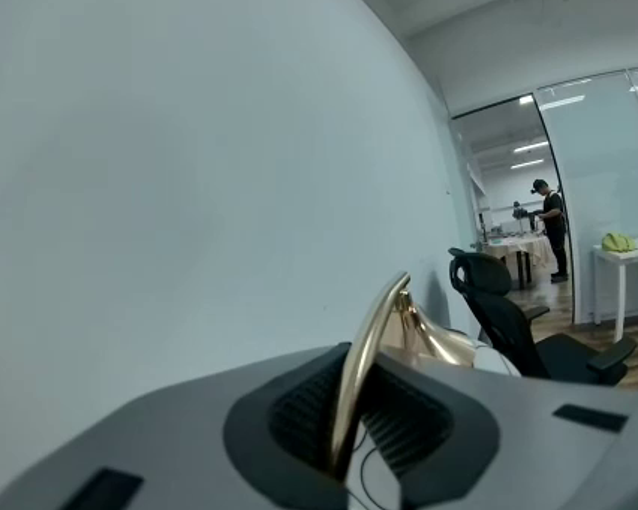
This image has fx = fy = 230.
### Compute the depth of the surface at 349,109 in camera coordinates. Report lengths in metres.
From the lens, the surface at 349,109 is about 0.565 m away.

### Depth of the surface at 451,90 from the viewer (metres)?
The range from the camera to the surface at 451,90 is 1.765 m.

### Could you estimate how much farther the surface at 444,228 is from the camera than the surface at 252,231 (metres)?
Depth-wise, the surface at 444,228 exceeds the surface at 252,231 by 0.782 m.

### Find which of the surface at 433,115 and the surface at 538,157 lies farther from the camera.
As for the surface at 433,115 and the surface at 538,157, the farther away is the surface at 538,157.

